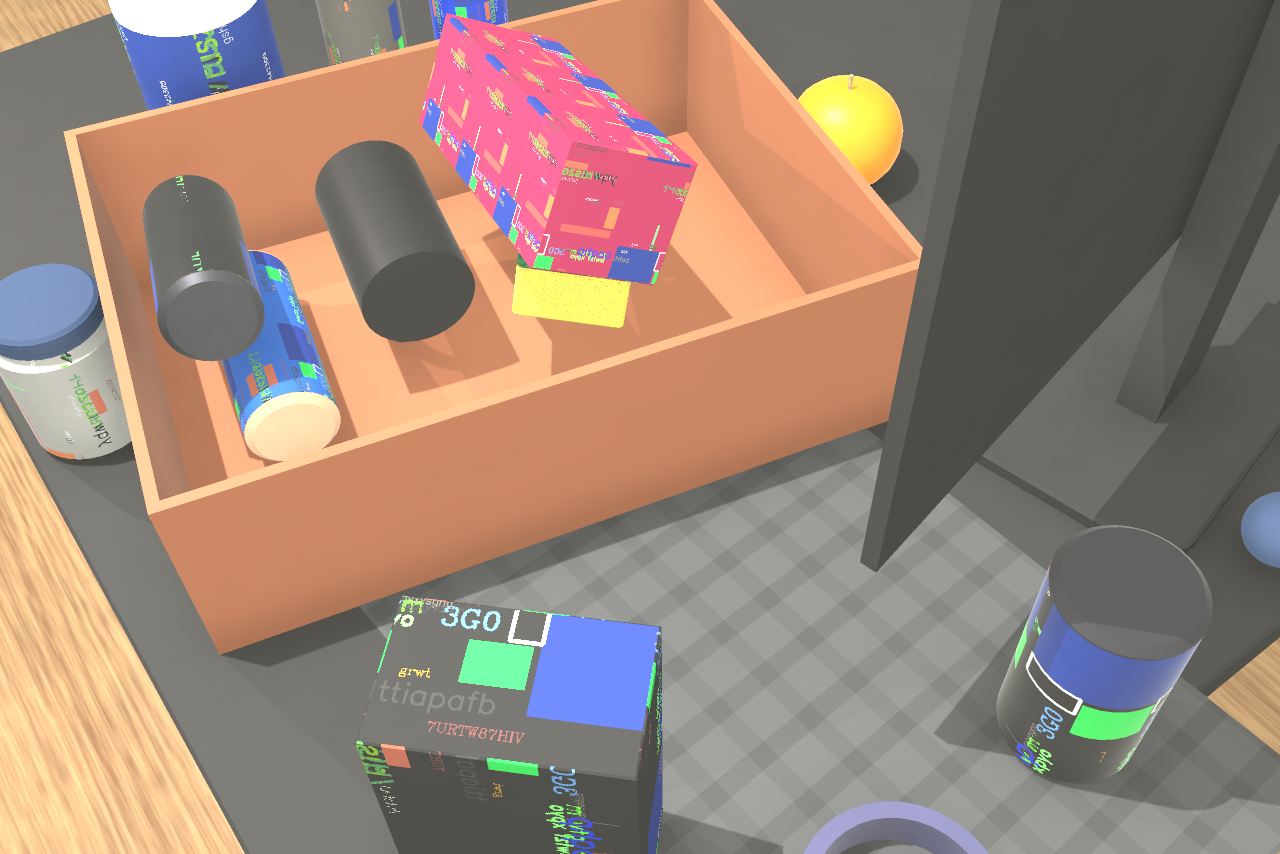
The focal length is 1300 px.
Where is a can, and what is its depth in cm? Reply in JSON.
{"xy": [201, 270], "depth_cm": 65.6}
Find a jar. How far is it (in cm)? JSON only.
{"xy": [61, 361], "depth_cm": 68.7}
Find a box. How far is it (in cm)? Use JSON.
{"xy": [516, 732], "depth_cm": 45.3}
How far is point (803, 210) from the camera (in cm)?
78.5
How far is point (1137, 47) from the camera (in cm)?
44.2
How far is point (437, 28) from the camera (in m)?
0.902
